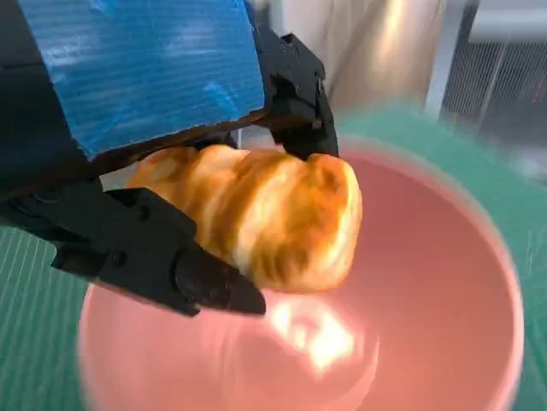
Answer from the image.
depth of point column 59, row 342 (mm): 248
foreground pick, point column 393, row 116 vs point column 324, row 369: point column 324, row 369
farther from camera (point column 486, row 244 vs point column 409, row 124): point column 409, row 124
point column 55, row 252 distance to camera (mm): 317
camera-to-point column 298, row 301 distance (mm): 241
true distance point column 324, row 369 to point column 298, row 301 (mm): 50
